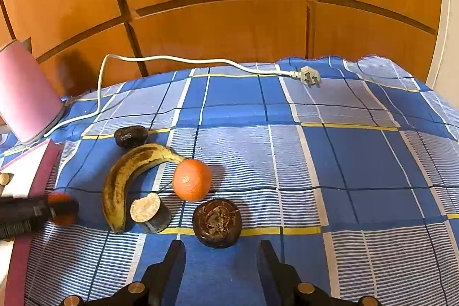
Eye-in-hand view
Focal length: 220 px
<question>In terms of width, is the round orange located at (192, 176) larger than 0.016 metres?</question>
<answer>Yes.</answer>
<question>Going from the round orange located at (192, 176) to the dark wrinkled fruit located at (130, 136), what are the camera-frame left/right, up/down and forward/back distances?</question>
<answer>Left: 0.092 metres; up: 0.055 metres; forward: 0.066 metres.</answer>
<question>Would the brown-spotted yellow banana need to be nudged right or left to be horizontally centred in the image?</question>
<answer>Right.</answer>
